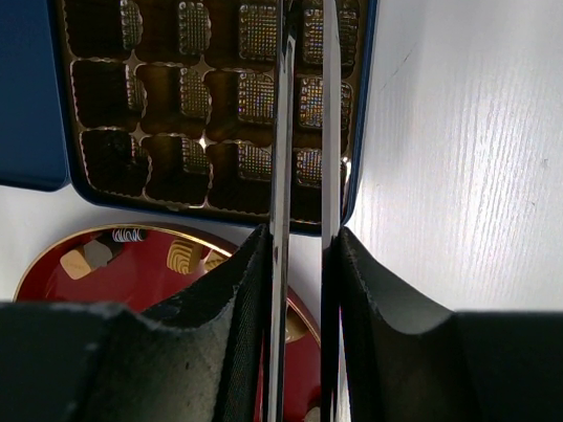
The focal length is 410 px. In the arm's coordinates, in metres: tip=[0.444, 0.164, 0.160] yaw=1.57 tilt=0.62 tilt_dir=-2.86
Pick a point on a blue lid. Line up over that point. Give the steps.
Blue lid: pixel (19, 142)
Where the gripper would land: (336, 174)
Error right in the picture ≈ -0.264 m
Error up in the picture ≈ -0.002 m
Picture right, in the arm's axes = (cos(yaw), sin(yaw)) = (cos(1.57), sin(1.57)) = (0.001, 1.000)
Picture up, in the arm's axes = (-sin(yaw), cos(yaw)) = (-1.000, 0.001)
Move = error right × picture right + error up × picture up = -0.264 × (0.001, 1.000) + (-0.002) × (-1.000, 0.001) = (0.002, -0.264) m
Target = tip + move = (0.444, 0.164) + (0.002, -0.264) = (0.446, -0.100) m
Length of the move = √(0.002² + (-0.264)²) = 0.264 m
Already lined up (within 0.02 m)? 0.264 ≥ 0.02, so no
